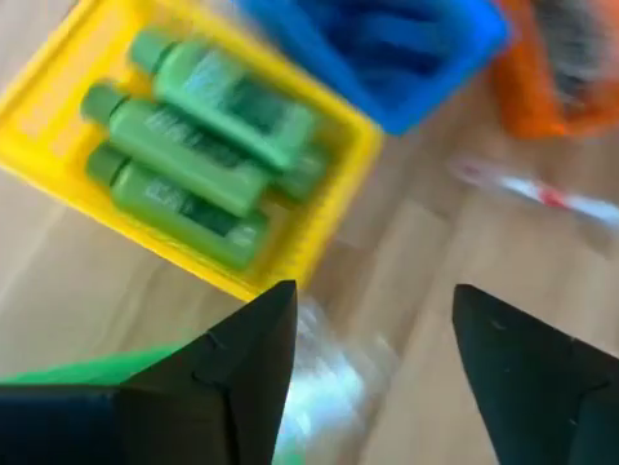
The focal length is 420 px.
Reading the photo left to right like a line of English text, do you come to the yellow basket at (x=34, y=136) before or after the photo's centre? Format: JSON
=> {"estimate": "before"}
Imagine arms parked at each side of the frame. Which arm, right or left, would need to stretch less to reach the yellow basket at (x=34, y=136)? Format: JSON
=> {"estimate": "left"}
